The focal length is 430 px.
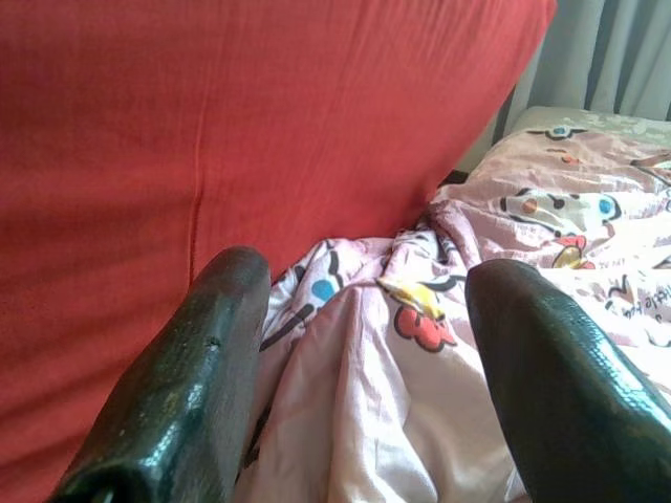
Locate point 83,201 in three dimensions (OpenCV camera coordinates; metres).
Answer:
(-0.093, -0.017, 0.155)

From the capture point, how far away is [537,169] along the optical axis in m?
0.93

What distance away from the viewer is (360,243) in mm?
590

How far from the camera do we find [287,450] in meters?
0.33

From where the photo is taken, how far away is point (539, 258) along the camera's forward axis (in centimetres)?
64.7

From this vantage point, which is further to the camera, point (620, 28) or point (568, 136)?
point (620, 28)

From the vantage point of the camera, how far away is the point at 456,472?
1.128 feet

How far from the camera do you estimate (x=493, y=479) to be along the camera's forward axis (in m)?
0.34

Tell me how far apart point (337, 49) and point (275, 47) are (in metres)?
0.05

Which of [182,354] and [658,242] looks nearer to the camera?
[182,354]

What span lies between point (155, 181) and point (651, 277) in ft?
2.03

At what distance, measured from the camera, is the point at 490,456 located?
346mm

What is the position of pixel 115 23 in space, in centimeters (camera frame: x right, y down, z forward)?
(-6.8, -7.0, 13.1)

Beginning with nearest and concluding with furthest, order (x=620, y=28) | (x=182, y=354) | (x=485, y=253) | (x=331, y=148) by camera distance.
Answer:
(x=182, y=354)
(x=331, y=148)
(x=485, y=253)
(x=620, y=28)

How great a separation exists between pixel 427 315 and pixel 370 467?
0.438ft

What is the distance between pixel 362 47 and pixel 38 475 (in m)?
0.30

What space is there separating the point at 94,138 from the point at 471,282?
132mm

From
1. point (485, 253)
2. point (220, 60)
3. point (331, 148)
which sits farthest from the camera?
point (485, 253)

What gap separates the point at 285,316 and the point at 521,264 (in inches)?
13.73

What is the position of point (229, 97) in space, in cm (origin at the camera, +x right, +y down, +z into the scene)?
(-4.7, -6.7, 18.5)

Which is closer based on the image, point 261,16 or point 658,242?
point 261,16

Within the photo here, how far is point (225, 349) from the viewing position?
0.216 feet

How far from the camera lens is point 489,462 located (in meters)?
0.34
